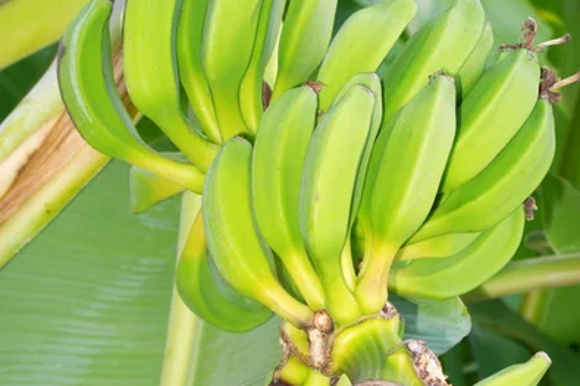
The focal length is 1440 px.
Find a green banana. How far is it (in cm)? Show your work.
Position in the image: (404, 182)
Edge pixels: (363, 308), (439, 74)
Span in pixels = sqrt((439 - 363)**2 + (308 - 74)**2) = 246 px
True span ~ 14.4 cm
Distance = focal length * true span / span in pixels = 1440 * 14.4 / 246 = 84.3 cm
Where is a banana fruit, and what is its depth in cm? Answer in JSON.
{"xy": [323, 176], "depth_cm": 82.3}
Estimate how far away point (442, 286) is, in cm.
92.6
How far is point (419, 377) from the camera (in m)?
0.781
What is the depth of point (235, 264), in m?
0.854
